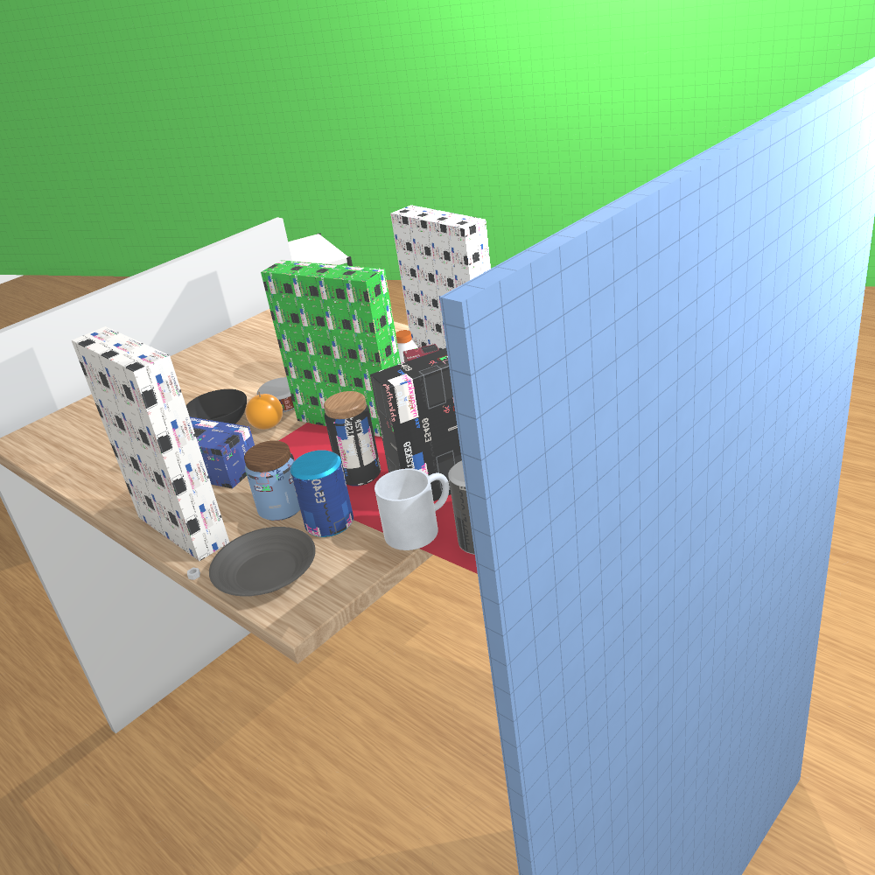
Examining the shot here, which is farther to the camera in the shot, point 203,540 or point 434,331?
point 434,331

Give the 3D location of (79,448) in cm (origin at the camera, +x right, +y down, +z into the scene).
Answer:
(-66.3, 2.0, 161.9)

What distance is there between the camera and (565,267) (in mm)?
659

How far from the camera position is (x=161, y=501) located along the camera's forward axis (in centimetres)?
127.5

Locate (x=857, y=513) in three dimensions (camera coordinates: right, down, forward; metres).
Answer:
(1.167, 0.210, 2.427)

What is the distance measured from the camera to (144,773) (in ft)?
6.497

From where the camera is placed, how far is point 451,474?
1165 millimetres

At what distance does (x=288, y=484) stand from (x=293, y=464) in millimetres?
61

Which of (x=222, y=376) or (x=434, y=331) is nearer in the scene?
(x=434, y=331)

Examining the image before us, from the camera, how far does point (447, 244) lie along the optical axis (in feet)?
5.063

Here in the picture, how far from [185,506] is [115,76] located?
3858 mm

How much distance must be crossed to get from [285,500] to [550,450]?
689mm

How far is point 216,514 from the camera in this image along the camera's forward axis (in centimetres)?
127.3

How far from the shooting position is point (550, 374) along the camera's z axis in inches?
26.93

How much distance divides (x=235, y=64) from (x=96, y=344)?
10.977 ft

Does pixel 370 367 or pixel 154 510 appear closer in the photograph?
pixel 154 510

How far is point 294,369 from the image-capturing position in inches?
60.31
